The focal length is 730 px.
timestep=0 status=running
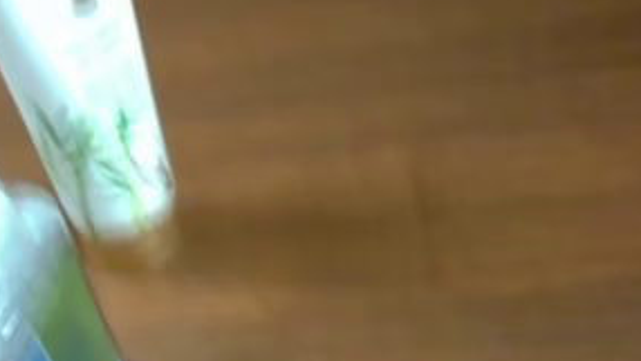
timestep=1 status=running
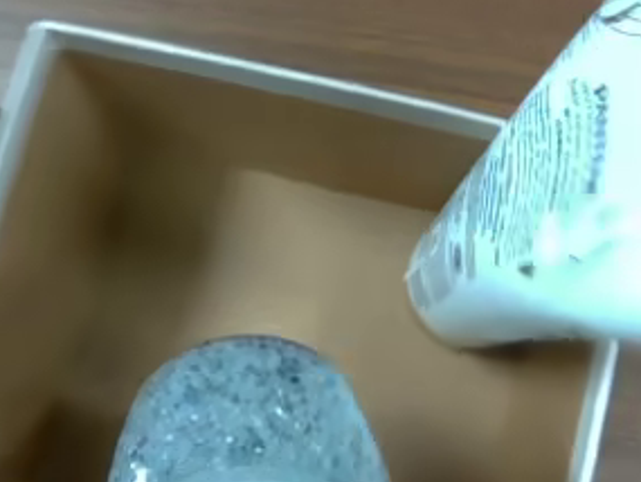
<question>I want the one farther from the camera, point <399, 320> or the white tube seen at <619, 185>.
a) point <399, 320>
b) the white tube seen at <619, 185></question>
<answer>a) point <399, 320></answer>
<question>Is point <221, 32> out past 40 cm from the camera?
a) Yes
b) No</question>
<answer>b) No</answer>
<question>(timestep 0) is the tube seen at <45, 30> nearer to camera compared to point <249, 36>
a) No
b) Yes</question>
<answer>b) Yes</answer>
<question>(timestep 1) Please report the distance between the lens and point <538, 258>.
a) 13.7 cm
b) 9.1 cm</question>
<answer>a) 13.7 cm</answer>
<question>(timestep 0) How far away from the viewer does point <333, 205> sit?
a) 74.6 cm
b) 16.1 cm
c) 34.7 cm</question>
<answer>c) 34.7 cm</answer>
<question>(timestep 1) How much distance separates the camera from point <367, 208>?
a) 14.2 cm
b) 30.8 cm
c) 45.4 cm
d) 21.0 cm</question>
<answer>b) 30.8 cm</answer>
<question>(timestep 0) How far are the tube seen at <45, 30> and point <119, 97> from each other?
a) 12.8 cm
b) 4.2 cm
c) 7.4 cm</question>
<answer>b) 4.2 cm</answer>
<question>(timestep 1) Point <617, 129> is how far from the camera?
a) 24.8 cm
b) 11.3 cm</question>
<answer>b) 11.3 cm</answer>
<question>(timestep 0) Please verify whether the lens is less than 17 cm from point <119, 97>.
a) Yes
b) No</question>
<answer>b) No</answer>
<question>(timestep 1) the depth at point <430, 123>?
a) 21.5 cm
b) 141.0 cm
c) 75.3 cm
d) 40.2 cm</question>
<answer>a) 21.5 cm</answer>
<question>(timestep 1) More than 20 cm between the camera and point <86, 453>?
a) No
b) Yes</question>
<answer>b) Yes</answer>
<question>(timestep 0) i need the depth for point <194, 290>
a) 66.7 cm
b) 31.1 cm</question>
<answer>b) 31.1 cm</answer>
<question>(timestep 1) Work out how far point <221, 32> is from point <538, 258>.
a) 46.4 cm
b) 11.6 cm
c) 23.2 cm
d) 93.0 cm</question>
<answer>c) 23.2 cm</answer>
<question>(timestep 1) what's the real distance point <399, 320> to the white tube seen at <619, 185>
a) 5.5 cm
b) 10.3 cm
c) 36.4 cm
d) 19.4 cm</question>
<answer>d) 19.4 cm</answer>
